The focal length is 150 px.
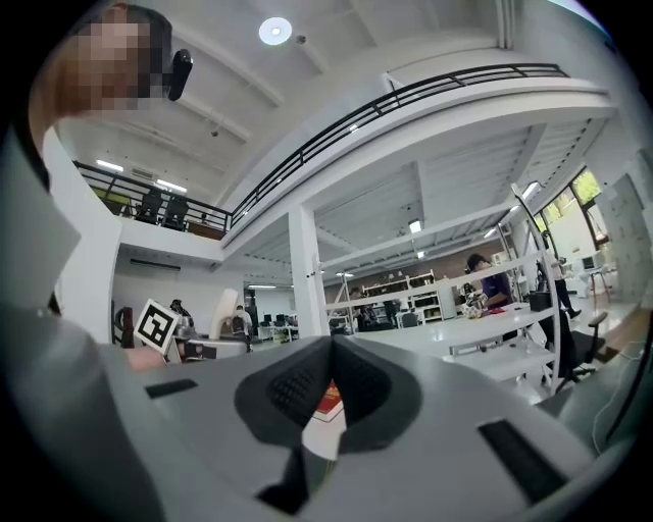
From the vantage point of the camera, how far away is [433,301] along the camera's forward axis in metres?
5.321

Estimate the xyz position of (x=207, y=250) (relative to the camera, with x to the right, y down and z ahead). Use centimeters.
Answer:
(-273.9, -24.4, 282.6)

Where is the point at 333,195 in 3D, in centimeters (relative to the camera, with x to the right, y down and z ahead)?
(0.0, -79.2, 176.0)

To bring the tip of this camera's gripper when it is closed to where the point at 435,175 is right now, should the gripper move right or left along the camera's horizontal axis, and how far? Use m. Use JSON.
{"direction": "right", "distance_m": 1.531}

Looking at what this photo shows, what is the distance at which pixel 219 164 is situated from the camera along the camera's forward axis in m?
4.226

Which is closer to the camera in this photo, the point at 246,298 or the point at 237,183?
the point at 237,183

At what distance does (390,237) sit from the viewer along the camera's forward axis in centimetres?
382.7

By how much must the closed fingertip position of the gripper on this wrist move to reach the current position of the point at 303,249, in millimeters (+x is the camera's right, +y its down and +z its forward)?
(-314, -185, 1547)

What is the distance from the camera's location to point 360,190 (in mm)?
2132

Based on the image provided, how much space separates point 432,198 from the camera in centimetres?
243.5

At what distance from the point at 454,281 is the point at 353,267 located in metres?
1.270

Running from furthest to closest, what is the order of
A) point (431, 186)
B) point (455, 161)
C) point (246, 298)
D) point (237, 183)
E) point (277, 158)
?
point (246, 298)
point (237, 183)
point (277, 158)
point (431, 186)
point (455, 161)

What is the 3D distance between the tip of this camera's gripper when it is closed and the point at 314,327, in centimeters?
146.0

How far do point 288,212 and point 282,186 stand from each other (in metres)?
0.414

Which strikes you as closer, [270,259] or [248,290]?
[270,259]

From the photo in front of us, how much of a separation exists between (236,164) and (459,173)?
19.529 ft

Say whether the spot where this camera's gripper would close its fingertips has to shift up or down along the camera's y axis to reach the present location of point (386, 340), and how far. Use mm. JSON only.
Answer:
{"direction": "down", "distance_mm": 702}

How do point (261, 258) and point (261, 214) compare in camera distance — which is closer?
point (261, 214)

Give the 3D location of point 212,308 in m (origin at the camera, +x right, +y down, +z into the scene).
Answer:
(-3.199, 1.251, 3.405)

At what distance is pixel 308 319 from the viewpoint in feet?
4.825

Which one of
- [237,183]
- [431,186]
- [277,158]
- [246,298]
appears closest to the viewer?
[431,186]

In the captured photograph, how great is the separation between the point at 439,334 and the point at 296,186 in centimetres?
229.3

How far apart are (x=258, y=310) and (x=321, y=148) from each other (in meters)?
5.142

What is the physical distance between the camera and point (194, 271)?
3.197 m

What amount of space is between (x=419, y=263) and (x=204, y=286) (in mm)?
6849

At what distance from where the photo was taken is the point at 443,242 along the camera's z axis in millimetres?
1529

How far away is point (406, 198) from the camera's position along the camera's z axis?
241.7 cm
